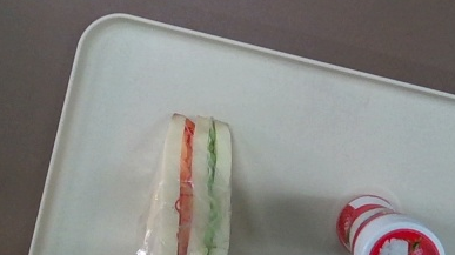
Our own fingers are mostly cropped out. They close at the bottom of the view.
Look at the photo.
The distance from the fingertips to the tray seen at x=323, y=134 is 21 cm.
